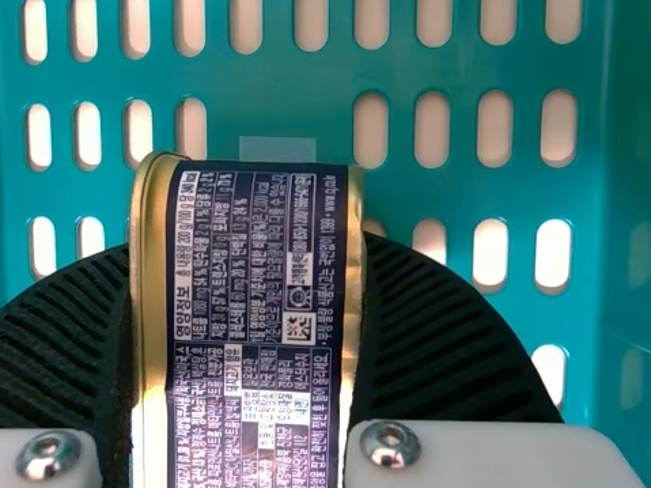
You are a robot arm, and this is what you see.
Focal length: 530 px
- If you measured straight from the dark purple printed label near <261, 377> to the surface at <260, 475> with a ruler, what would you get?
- 2.3 centimetres
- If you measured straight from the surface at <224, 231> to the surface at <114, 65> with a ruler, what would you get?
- 9.1 centimetres
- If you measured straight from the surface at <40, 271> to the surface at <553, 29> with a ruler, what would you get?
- 18.0 centimetres
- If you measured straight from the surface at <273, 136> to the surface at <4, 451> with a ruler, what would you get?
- 12.0 centimetres
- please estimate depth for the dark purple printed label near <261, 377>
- 11.1 centimetres
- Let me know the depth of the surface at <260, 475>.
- 11.5 centimetres
